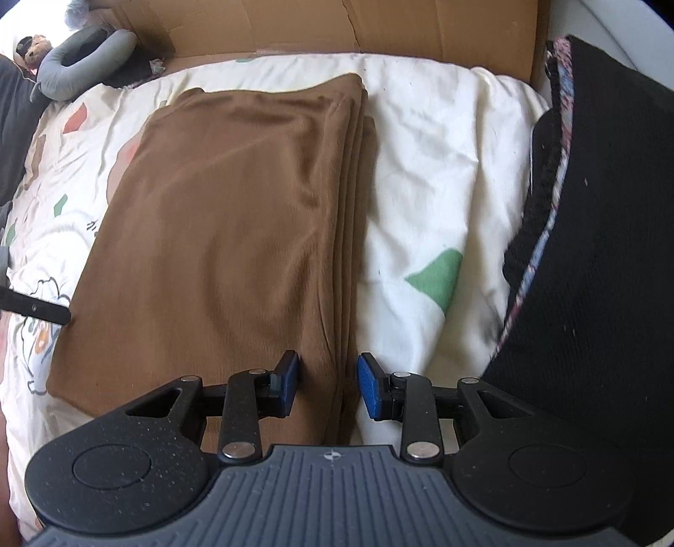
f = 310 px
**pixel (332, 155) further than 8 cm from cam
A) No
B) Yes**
B

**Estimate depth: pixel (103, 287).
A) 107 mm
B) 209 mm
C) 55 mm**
B

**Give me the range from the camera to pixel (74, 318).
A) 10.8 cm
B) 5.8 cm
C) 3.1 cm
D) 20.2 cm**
D

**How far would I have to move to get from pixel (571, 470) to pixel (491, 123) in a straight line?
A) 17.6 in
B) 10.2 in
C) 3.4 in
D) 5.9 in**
B

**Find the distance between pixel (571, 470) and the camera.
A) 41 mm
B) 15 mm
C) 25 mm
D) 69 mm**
A

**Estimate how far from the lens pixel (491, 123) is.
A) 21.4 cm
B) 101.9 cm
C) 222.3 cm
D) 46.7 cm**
A

